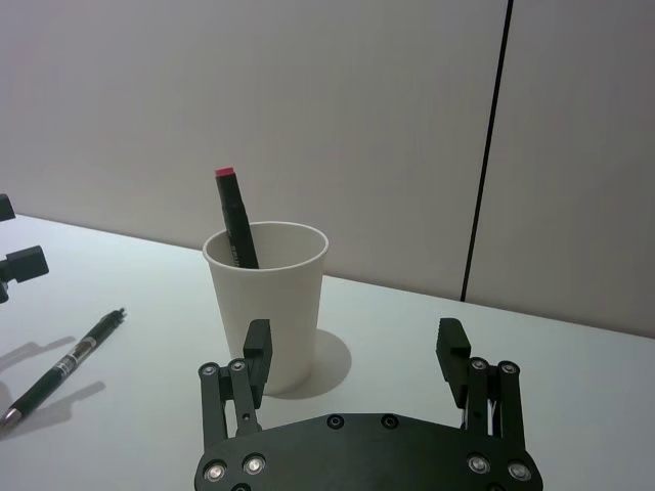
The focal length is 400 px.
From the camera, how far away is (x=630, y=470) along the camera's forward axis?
0.250 meters

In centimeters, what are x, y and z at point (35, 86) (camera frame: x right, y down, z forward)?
(-39.8, -21.6, 53.8)

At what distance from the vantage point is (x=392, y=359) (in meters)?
0.344

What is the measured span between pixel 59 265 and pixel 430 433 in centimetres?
53.0

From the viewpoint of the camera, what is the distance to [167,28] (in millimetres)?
437

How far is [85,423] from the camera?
0.900 feet

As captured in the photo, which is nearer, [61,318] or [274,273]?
[274,273]

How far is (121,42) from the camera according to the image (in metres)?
0.465

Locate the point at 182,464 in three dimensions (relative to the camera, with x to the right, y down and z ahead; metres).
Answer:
(-0.091, 0.136, 0.248)

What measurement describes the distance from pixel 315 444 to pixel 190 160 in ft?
1.471

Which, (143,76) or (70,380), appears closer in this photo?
(70,380)

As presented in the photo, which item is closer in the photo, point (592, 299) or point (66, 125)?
point (592, 299)

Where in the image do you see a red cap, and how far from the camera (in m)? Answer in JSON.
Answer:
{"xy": [233, 215], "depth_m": 0.297}

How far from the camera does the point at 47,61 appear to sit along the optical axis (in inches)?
20.26

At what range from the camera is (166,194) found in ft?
1.748

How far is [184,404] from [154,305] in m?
0.156

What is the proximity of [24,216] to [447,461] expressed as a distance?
765 mm

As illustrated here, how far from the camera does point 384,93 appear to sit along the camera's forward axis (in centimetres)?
38.5

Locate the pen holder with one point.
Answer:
(268,312)
